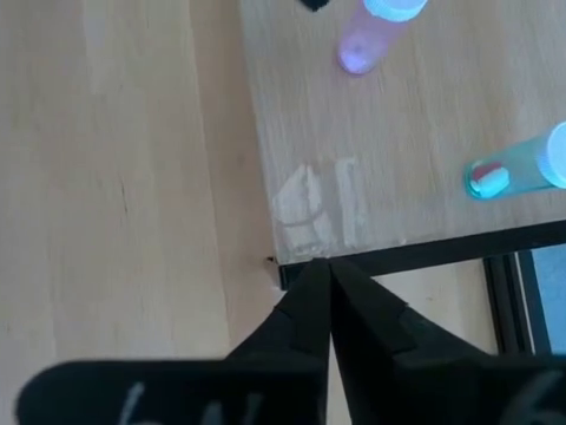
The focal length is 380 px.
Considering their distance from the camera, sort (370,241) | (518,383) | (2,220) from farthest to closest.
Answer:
(2,220) → (370,241) → (518,383)

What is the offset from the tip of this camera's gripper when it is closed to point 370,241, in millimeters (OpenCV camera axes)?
(33, -2, 91)

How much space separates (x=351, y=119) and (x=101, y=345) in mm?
276

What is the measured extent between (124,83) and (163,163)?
8.1 centimetres

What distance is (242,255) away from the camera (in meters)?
0.340

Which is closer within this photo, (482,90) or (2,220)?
(482,90)

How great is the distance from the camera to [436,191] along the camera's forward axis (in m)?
0.206

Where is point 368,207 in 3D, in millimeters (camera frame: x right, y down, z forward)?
(46, -3, 201)

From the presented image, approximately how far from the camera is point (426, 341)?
2.35 inches

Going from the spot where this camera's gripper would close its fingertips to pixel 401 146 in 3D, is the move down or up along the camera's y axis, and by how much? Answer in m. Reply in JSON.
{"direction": "up", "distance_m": 0.053}

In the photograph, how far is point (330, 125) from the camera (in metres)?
0.204

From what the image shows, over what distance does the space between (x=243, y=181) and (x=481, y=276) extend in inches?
9.58

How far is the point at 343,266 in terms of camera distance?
98mm

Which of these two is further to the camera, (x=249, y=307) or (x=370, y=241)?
(x=249, y=307)

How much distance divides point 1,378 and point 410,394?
1.241 ft

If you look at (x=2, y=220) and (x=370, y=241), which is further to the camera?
(x=2, y=220)

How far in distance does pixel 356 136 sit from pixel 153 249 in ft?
0.697

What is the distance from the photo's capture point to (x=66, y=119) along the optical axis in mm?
336

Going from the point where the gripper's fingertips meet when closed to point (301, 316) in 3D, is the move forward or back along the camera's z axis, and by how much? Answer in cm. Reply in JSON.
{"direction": "back", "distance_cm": 4.0}

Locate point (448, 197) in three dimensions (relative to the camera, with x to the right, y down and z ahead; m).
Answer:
(0.091, -0.008, 0.206)

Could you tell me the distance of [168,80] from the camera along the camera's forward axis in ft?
1.137

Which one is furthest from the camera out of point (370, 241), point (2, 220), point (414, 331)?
point (2, 220)

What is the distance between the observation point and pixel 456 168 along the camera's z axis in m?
0.208

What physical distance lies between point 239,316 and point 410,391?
29.7 centimetres

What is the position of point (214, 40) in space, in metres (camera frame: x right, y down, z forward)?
(-0.064, -0.160, 0.353)

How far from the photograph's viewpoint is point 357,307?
74 millimetres

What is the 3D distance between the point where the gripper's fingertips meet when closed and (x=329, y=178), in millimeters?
99
